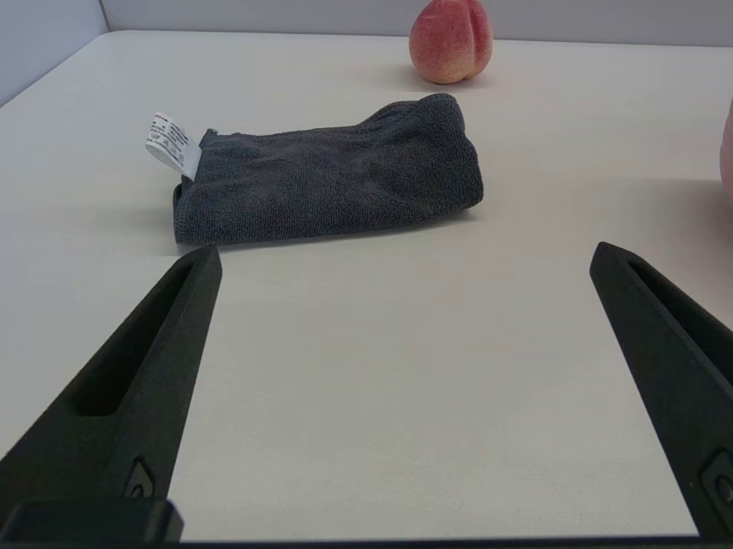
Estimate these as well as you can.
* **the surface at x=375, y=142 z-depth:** 0.33 m
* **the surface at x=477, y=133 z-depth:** 0.40 m
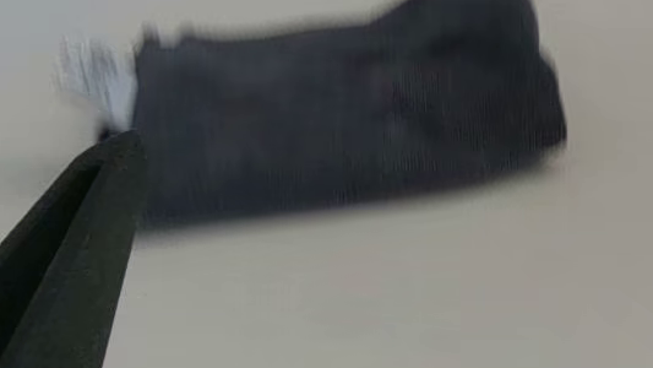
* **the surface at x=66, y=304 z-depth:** 0.09 m
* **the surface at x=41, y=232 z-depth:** 0.10 m
